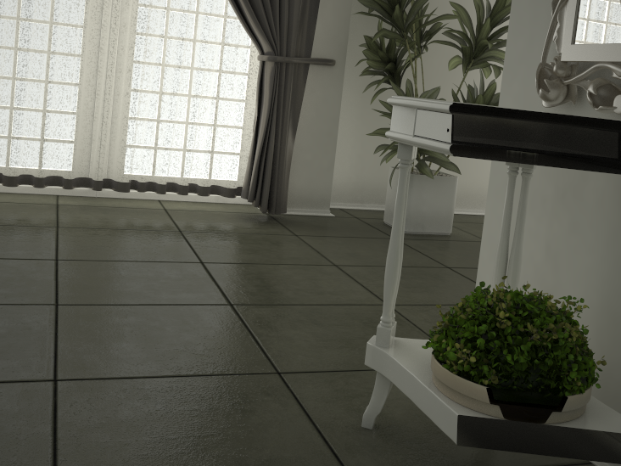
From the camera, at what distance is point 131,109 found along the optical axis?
4.13 m

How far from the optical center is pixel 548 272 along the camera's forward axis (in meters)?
2.02

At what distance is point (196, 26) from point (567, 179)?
283 centimetres

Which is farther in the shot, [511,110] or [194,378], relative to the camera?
[194,378]

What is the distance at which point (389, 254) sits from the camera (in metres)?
1.78

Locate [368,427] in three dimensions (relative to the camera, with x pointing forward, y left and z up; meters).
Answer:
(1.87, -0.14, -0.47)

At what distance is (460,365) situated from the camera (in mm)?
1525

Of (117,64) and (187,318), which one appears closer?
(187,318)

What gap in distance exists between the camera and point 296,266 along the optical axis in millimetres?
3375

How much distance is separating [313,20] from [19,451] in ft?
10.5

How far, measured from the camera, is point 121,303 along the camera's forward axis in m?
2.61

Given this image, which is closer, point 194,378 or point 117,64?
point 194,378

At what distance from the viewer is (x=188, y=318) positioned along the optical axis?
2.53 meters

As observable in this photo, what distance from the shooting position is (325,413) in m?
1.93

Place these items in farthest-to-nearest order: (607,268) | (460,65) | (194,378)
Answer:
(460,65) → (194,378) → (607,268)

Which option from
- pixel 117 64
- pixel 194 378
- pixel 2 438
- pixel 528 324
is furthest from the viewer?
pixel 117 64

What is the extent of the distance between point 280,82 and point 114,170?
3.45ft

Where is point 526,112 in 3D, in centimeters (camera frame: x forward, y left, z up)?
(189, -56, 31)

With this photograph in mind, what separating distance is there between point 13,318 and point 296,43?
2.41m

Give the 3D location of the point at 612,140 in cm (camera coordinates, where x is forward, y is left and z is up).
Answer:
(147, -61, 18)

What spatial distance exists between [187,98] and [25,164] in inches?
37.3

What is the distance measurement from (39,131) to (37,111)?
12 cm

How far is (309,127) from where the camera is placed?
4587mm
